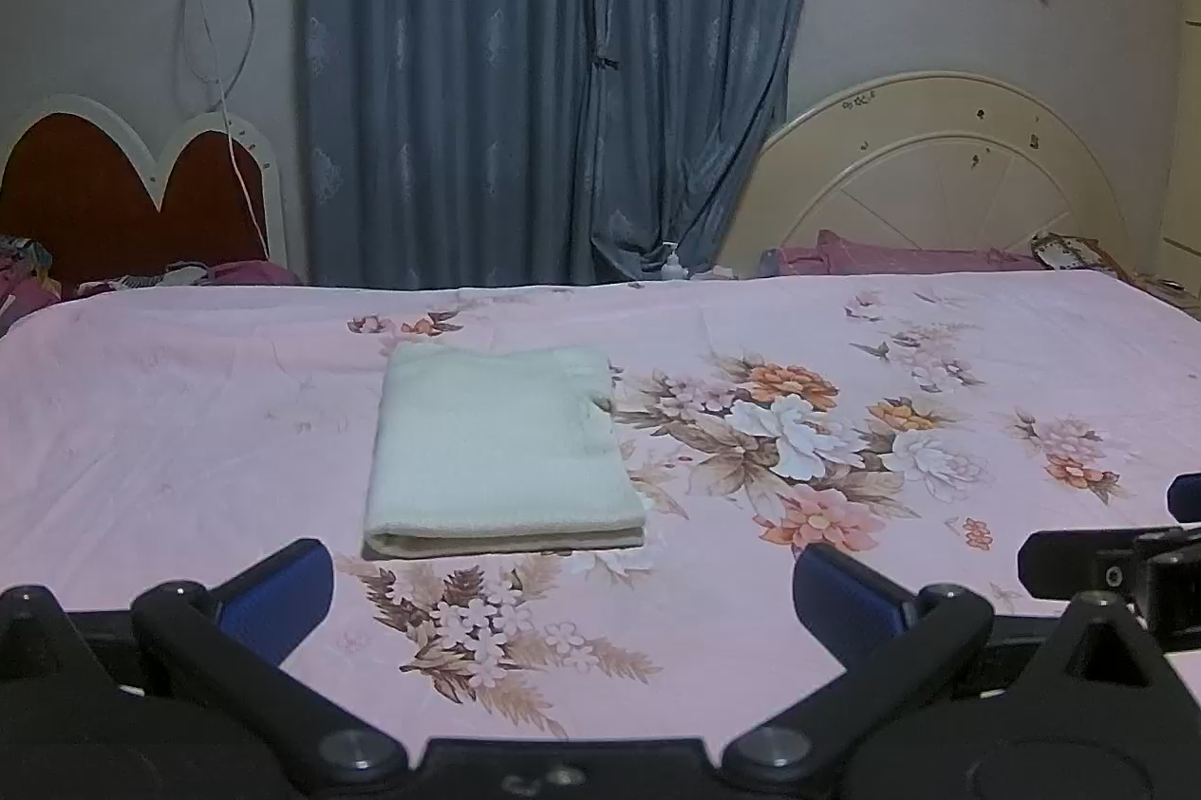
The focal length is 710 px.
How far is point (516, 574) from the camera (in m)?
0.413
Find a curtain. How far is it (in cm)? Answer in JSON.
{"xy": [566, 0], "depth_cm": 161.0}
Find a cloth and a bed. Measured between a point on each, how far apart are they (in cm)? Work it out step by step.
Cloth: pixel (501, 452), depth: about 51.9 cm
Bed: pixel (110, 456), depth: about 49.5 cm
Gap across the image: about 33.0 cm
Depth gap = 51.9 - 49.5 = 2.4 cm
Distance = sqrt(gap across the image^2 + depth gap^2) = sqrt(33.0^2 + 2.4^2) = 33.1 cm
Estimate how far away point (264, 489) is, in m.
0.480
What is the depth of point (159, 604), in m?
0.083
